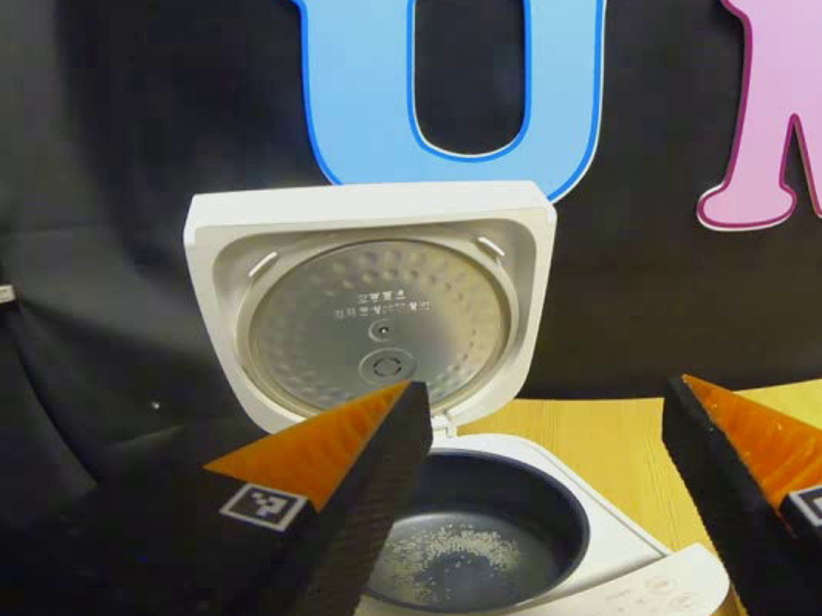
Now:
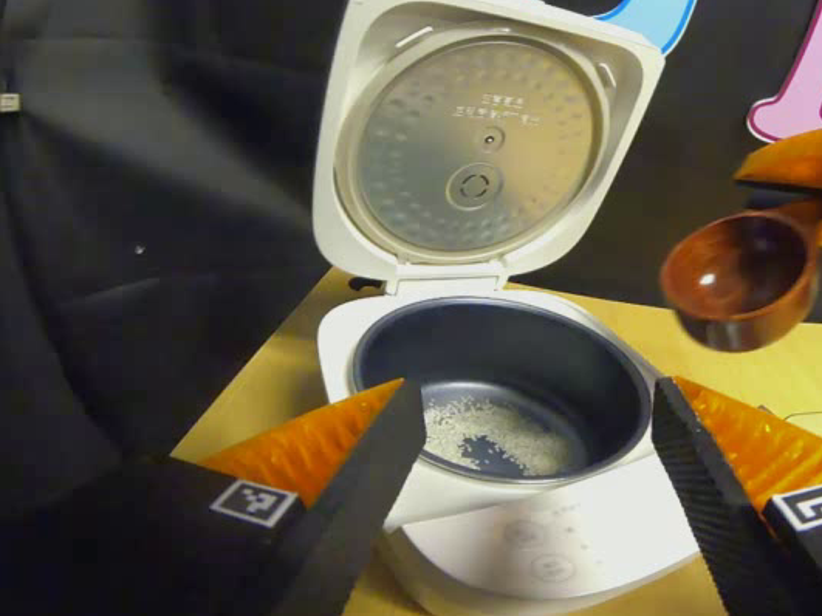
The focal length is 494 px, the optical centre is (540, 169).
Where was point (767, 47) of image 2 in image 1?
[699, 130]
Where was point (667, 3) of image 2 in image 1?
[570, 118]
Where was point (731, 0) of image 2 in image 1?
[642, 92]
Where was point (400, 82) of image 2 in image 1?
[266, 306]
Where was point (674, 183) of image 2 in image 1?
[639, 290]
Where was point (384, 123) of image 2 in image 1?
[270, 339]
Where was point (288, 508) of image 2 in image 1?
on the gripper
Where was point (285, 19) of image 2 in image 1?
hidden
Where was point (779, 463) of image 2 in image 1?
on the gripper
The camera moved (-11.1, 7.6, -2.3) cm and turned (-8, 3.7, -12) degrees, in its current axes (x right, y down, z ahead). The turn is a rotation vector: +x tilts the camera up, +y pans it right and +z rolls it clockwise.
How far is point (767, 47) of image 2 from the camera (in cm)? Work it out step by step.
Same point in image 1: (699, 130)
Lens distortion: too large to triangulate
Depth by eye ≈ 48.7 cm
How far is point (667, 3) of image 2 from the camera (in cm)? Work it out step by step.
Same point in image 1: (570, 118)
Lens distortion: too large to triangulate
Depth by eye ≈ 46.2 cm
